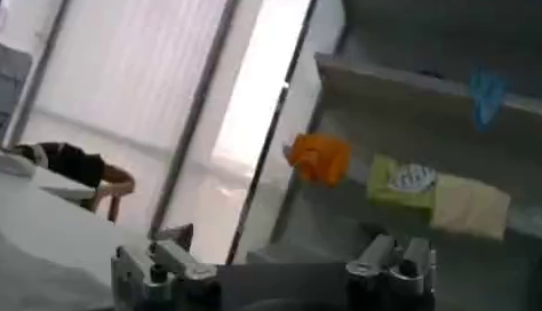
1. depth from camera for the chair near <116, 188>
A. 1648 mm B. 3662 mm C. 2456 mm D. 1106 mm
A.
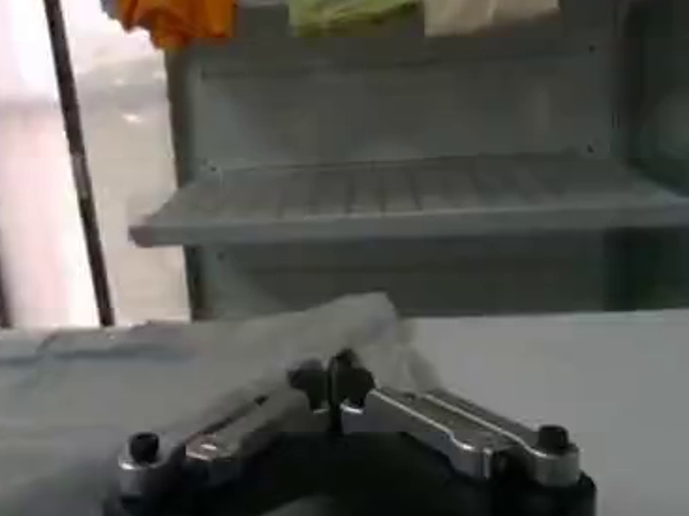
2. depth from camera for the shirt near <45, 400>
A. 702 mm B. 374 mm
B.
